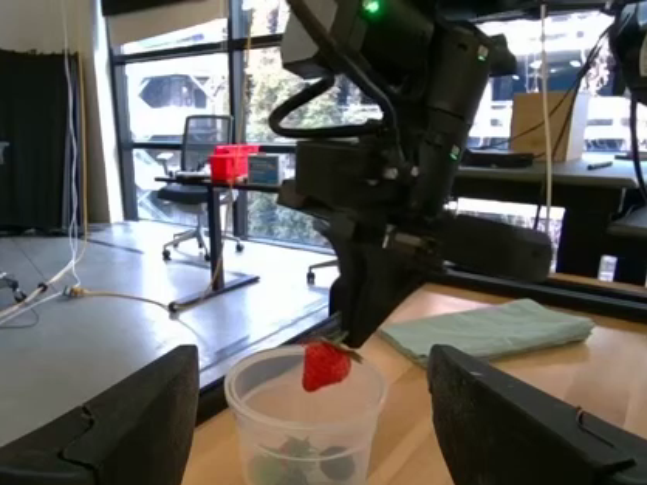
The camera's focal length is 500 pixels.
gripper advance to level with the small red strawberry: 20.6 centimetres.
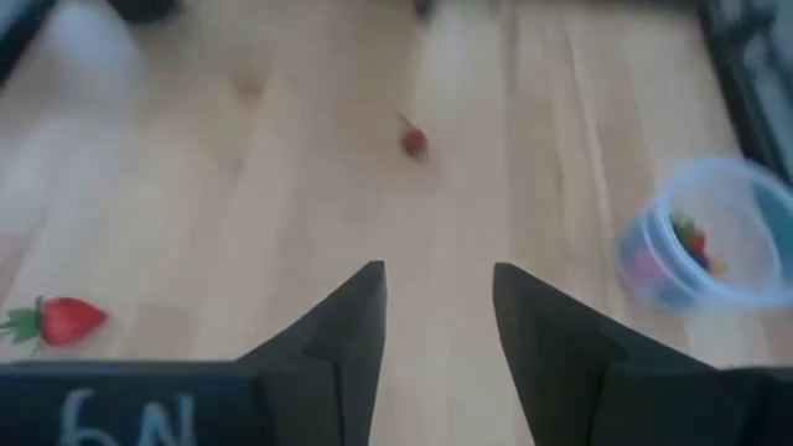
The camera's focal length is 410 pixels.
gripper advance to level with the strawberry at pixel (65, 317): 12.8 centimetres.
